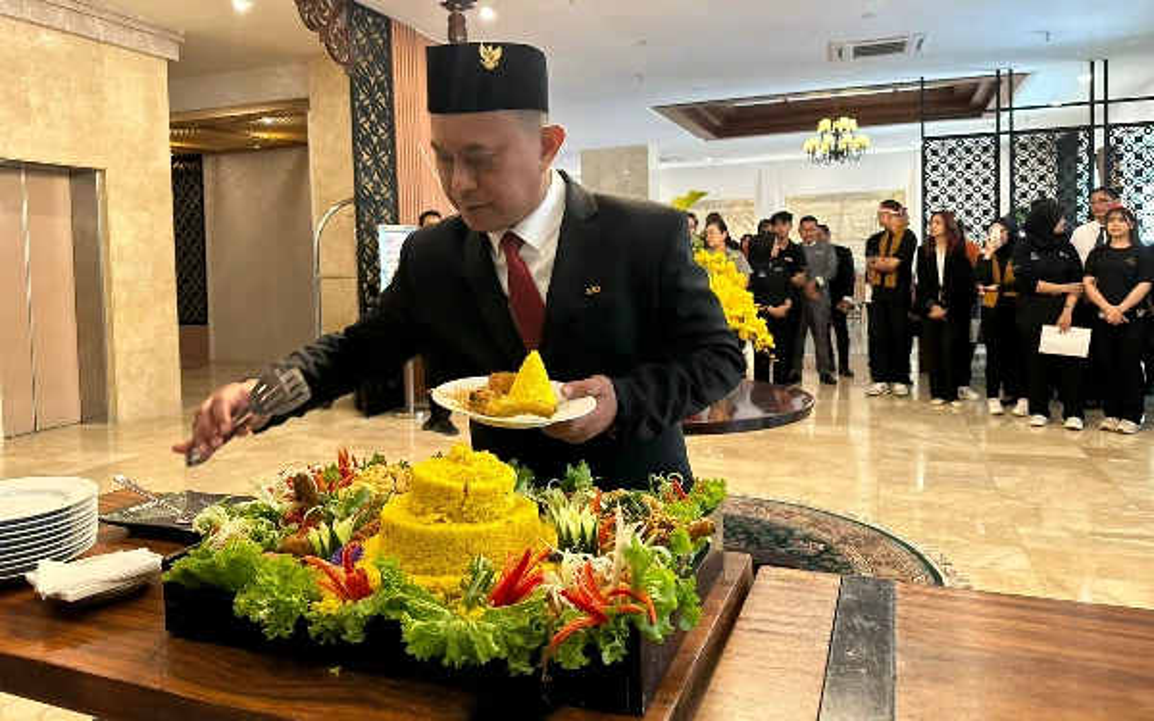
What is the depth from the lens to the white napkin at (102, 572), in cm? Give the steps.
Edges: (26, 580), (162, 561)
Physical size across the view: about 17.8 cm
Size in the image = sqrt((162 - 26)^2 + (580 - 561)^2) = 137 px
Focal length: about 910 px
Distance = focal length * physical size / size in the image = 910 * 17.8 / 137 = 118.2 cm
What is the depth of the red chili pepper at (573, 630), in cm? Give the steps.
Edges: (547, 649), (594, 620)
Physical size across the view: about 5.0 cm
Size in the image = sqrt((594 - 547)^2 + (649 - 620)^2) = 55 px
Distance = focal length * physical size / size in the image = 910 * 5.0 / 55 = 82.7 cm
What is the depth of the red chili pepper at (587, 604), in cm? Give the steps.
Edges: (564, 590), (607, 621)
Physical size across the view: about 4.9 cm
Size in the image = sqrt((607 - 564)^2 + (621 - 590)^2) = 53 px
Distance = focal length * physical size / size in the image = 910 * 4.9 / 53 = 84.1 cm
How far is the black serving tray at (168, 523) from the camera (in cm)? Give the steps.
Edges: (100, 520), (252, 497)
Physical size across the view: about 26.2 cm
Size in the image = sqrt((252 - 100)^2 + (520 - 497)^2) = 154 px
Distance = focal length * physical size / size in the image = 910 * 26.2 / 154 = 154.8 cm
